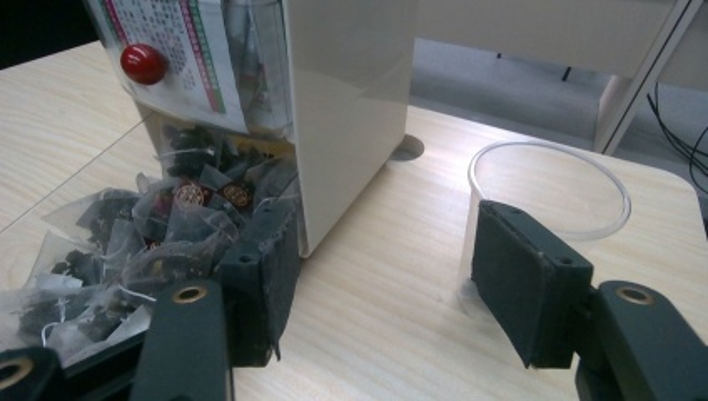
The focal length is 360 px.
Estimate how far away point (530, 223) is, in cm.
8.6
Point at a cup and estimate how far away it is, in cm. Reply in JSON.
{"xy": [546, 171], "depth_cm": 19.8}
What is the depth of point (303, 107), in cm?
16.5
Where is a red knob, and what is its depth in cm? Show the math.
Location: (142, 64)
Edges: (134, 81), (150, 48)
Span in the image = √((150 - 134)² + (81 - 48)²) = 37 px
Actual span ≈ 1.6 cm
Distance = focal length · actual span / span in the image = 360 · 1.6 / 37 = 15.6 cm
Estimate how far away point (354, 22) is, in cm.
18.1
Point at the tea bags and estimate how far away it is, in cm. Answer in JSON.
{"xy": [159, 226], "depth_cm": 20.5}
